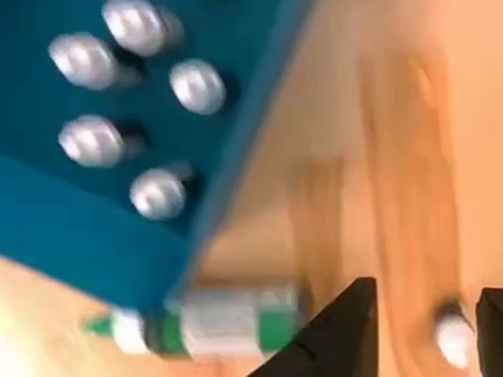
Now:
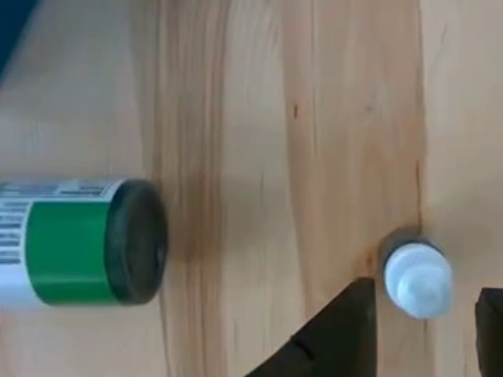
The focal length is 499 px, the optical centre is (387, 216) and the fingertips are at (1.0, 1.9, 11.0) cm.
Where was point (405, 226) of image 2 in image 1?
[447, 302]
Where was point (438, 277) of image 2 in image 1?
[468, 339]
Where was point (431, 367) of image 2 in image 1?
out of view
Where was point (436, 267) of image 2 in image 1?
[467, 331]
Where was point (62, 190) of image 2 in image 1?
[264, 295]
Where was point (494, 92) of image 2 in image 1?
[501, 219]
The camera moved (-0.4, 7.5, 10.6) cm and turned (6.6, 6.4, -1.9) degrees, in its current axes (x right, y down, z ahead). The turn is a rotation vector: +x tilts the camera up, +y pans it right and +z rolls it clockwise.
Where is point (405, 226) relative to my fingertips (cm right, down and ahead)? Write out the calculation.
In image 1: (447, 302)
Lens distortion: small
With the camera's turn undone = (447, 302) rotated by (-6.6, -6.4, 1.9) degrees = (388, 363)
Disparity in y = 363 - 226 = 137 px
Pixels from centre = 363 - 216 = 147 px
Depth = (focal length * move down - pixels from centre * move ahead) / disparity = (499 * 7.5 - 147 * 10.6) / 137 = (3742.5 - 1558.2) / 137 = 2184.3 / 137 = 15.9 cm
Right of the camera = (x - centre x) * depth / focal length = (405 - 387) * 15.9 / 499 = 0.6 cm
Down from the camera = (y - centre y) * depth / focal length = (226 - 216) * 15.9 / 499 = 0.3 cm
Offset = (right, down, depth) - fingertips = (0.6, 0.3, 15.9) - (1.0, 1.9, 11.0) = (-0.4, -1.6, 4.9) cm
Between the fingers? no
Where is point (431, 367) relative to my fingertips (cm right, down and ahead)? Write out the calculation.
In image 1: out of view, so can't triangulate
Estimated depth: about 17.5 cm
Right of the camera = (x - centre x) * depth / focal length = (431 - 387) * 17.5 / 499 = 1.5 cm
Down from the camera = (y - centre y) * depth / focal length = (367 - 216) * 17.5 / 499 = 5.3 cm
Offset = (right, down, depth) - fingertips = (1.5, 5.3, 17.5) - (1.0, 1.9, 11.0) = (0.5, 3.4, 6.5) cm
Between the fingers? no
